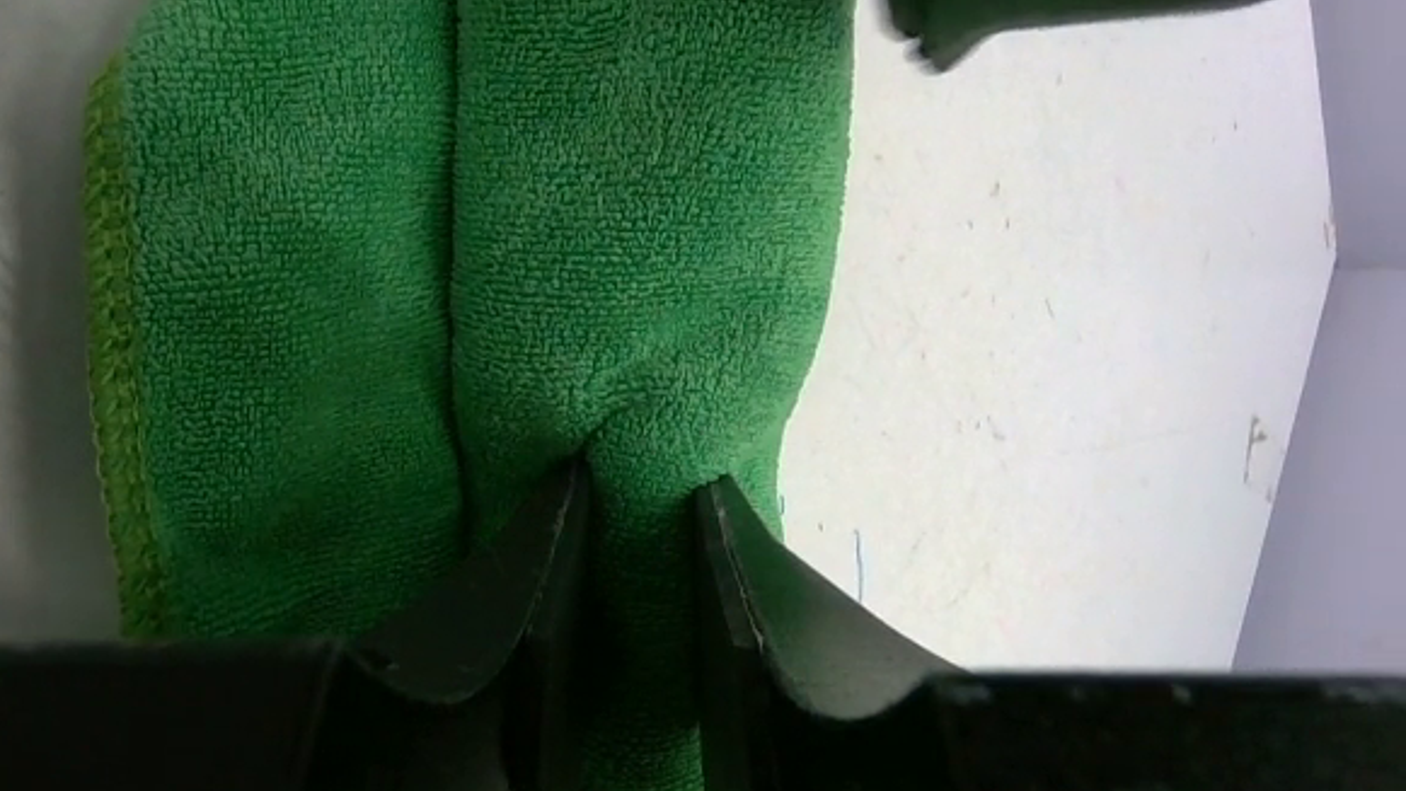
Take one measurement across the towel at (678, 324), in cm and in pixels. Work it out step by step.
True size ≈ 5.3 cm
Opposite edges: (456, 325), (821, 324)
Size in pixels = √((821 - 456)² + (325 - 324)²) = 365 px
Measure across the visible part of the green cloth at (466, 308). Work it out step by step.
True size ≈ 9.4 cm
Opposite edges: (92, 282), (816, 334)
Size in pixels = √((816 - 92)² + (334 - 282)²) = 726 px
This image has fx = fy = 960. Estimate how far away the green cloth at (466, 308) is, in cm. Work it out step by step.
Depth = focal length × true size / size in pixels = 960 × 9.4 / 726 = 12.4 cm
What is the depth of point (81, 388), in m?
0.125
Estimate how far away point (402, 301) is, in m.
0.127
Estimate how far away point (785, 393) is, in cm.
13.9
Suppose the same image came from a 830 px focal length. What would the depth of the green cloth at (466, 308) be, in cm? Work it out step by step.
Depth = focal length × true size / size in pixels = 830 × 9.4 / 726 = 10.7 cm
